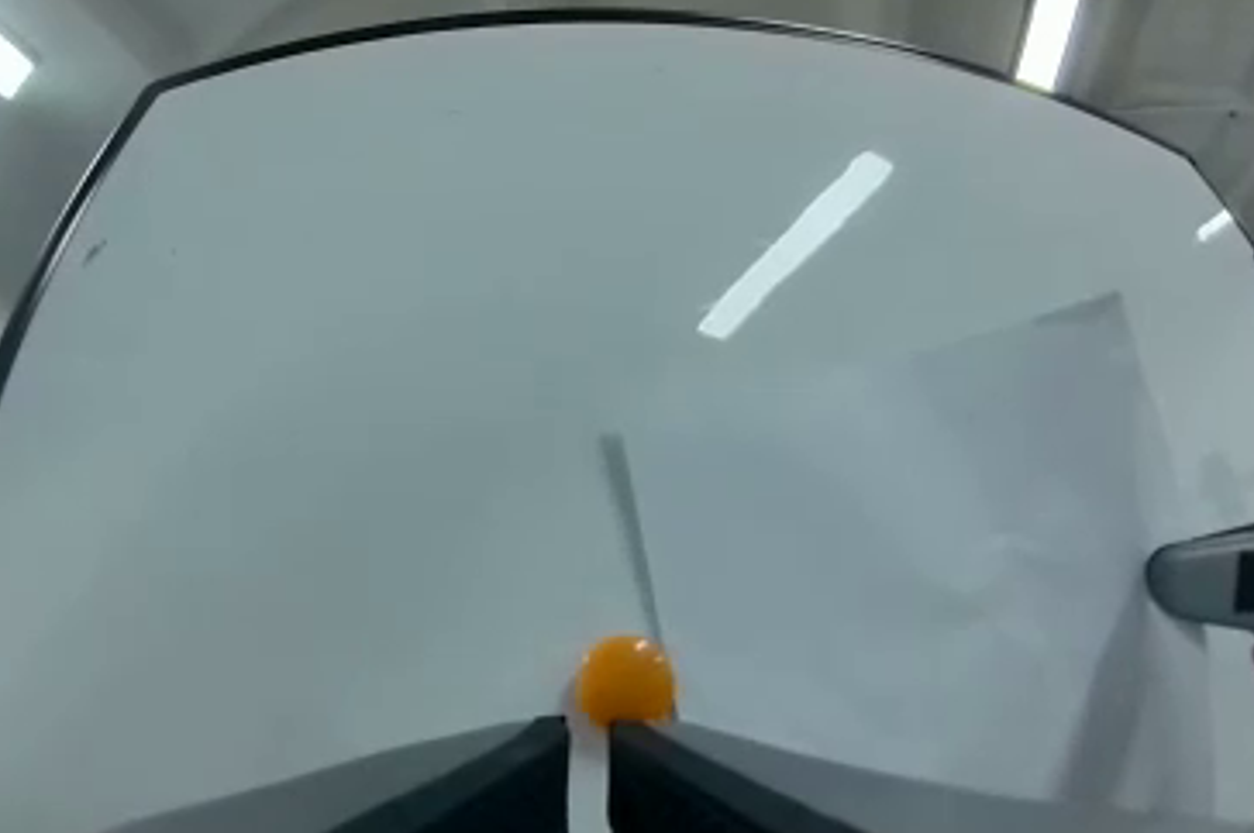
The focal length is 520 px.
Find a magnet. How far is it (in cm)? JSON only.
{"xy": [625, 683], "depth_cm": 14.4}
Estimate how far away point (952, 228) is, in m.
0.246
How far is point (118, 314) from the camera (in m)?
0.208
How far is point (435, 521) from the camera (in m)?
0.173
